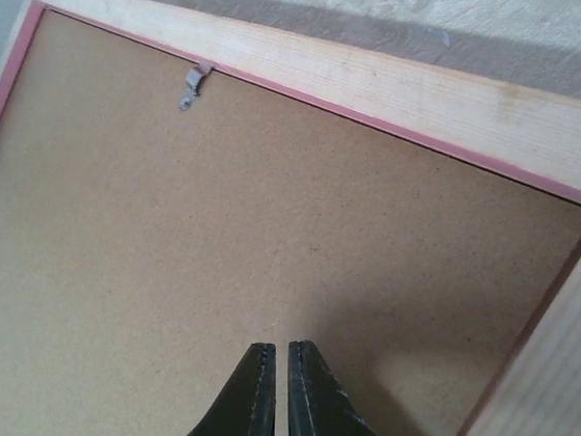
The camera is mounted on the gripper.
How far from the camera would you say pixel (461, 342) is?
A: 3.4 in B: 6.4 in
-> A
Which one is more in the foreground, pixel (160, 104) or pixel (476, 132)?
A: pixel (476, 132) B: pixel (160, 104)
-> A
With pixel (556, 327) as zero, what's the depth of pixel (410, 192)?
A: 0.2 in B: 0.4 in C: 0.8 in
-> C
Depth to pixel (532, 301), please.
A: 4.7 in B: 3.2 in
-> B
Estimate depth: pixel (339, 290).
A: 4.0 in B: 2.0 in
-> A
